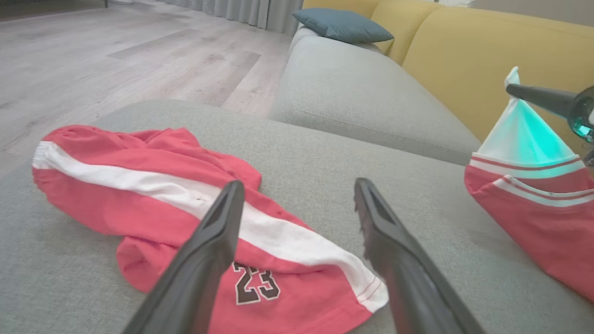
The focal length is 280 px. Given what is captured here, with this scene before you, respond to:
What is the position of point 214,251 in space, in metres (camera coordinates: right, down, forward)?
(-0.022, 0.023, 0.076)

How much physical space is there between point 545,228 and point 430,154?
40.2cm

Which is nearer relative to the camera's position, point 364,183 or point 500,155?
point 364,183

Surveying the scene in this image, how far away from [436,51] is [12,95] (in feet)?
5.553

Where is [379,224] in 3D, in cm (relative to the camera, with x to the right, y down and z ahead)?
(2.4, 1.7, 8.1)

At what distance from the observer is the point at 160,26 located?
2329 millimetres

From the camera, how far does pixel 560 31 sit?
652 mm

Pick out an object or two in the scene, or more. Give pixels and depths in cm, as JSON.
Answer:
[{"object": "blue pillow", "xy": [342, 24], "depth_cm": 157.4}, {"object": "yellow sofa", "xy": [503, 37], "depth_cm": 81.7}]

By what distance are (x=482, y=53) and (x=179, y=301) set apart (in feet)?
3.635

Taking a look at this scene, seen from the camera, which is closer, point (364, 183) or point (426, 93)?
point (364, 183)

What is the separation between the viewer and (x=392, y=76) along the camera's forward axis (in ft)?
3.396

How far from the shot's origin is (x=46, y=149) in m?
0.200

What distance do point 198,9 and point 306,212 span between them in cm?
389.4

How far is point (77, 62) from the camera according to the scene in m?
1.343

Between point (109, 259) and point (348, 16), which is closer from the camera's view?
point (109, 259)

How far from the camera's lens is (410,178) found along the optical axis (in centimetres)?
38.5

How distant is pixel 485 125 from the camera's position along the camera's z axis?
0.790m

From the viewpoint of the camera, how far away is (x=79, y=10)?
2174 mm
